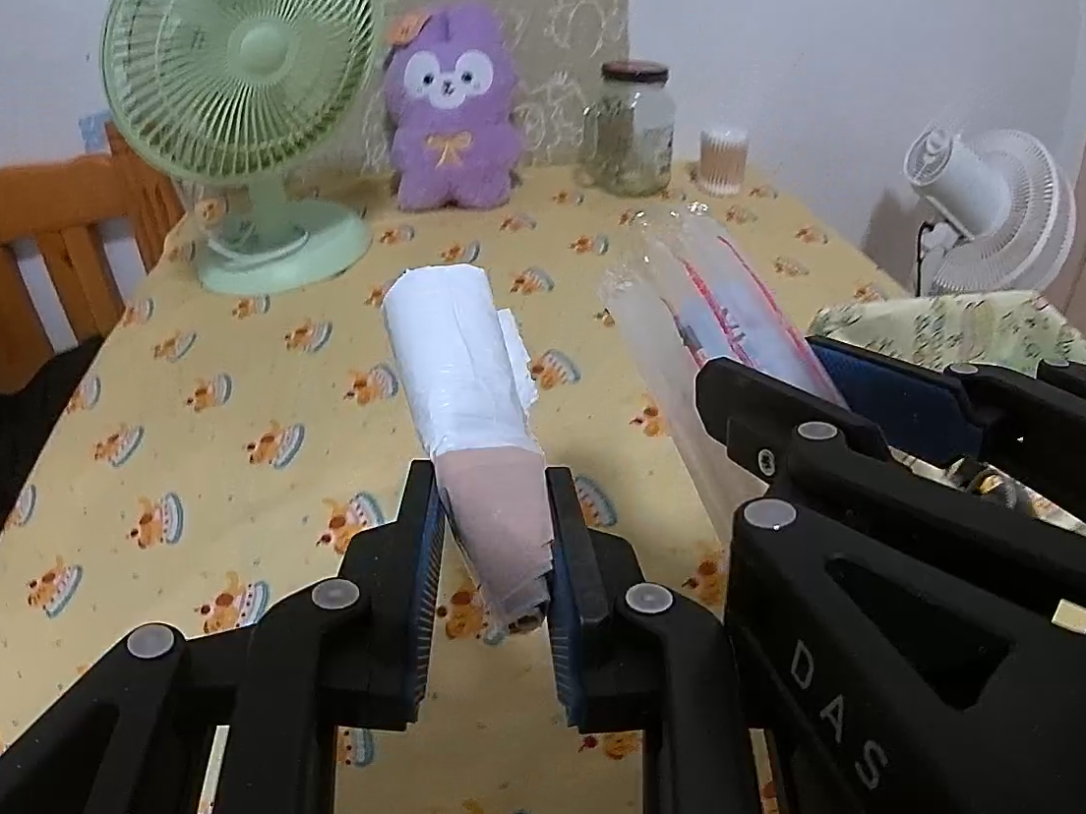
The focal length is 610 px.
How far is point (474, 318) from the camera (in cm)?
14.1
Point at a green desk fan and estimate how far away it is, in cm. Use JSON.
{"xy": [239, 46], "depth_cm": 35.3}
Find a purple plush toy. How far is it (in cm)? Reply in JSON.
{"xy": [452, 78], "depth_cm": 57.7}
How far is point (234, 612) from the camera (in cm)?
24.9
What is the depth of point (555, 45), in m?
0.65
